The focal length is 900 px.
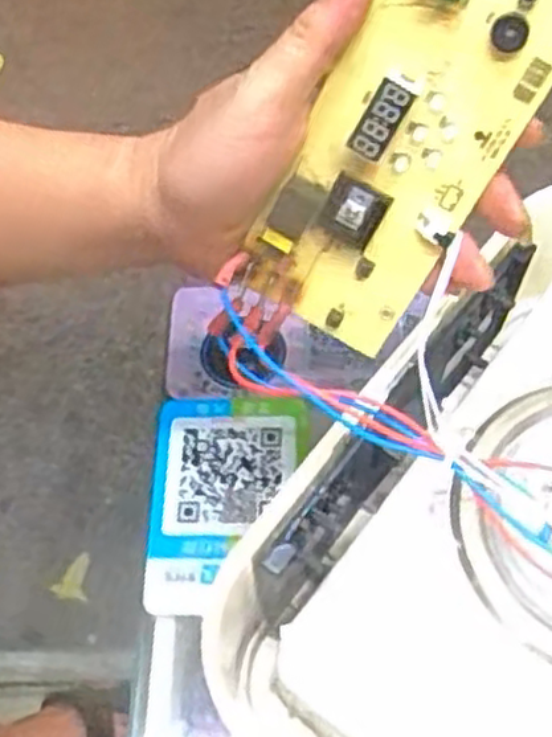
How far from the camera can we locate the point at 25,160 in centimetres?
38.3

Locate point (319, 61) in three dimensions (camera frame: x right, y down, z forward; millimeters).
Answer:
(16, -112, 322)

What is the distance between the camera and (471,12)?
0.316 metres

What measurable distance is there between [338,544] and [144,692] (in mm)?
130

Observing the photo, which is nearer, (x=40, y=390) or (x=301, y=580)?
(x=301, y=580)

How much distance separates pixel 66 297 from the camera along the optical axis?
1783 mm

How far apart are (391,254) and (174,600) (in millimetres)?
231

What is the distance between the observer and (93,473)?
62.61 inches

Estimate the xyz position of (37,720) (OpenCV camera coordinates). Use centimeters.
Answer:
(-31.2, 45.9, 120.6)

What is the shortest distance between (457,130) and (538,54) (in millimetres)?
39

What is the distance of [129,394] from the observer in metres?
1.691

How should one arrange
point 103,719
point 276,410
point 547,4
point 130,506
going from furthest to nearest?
point 130,506, point 103,719, point 276,410, point 547,4

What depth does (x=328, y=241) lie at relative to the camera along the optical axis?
367 millimetres

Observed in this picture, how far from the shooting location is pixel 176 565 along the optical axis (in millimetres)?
491

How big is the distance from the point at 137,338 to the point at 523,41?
57.91 inches

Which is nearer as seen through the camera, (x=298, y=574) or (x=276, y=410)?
(x=298, y=574)

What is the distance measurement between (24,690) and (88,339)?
0.699 metres

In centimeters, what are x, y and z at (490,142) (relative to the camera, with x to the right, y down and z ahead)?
(8.1, -8.6, 33.6)

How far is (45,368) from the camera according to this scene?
1.756 metres

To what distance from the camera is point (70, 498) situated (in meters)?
1.581

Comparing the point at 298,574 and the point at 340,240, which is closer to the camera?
the point at 340,240

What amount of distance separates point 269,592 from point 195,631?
6.0 cm

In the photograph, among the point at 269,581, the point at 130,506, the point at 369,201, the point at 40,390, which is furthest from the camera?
the point at 40,390
